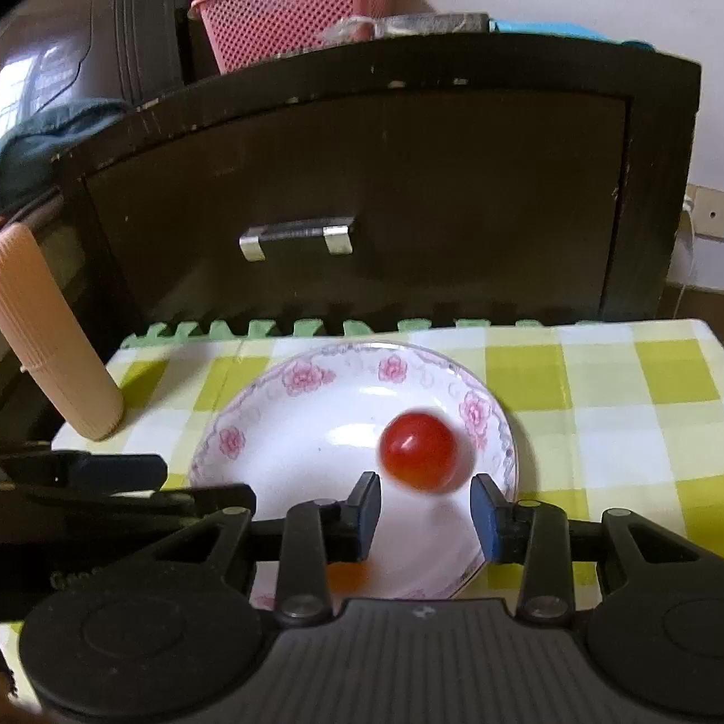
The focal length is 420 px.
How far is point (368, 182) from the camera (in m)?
0.256
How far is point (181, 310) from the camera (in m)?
0.361
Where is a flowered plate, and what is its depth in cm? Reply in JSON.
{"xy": [301, 433], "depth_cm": 25.7}
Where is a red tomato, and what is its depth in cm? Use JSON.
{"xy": [418, 448], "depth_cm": 20.3}
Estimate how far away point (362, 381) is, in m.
0.271
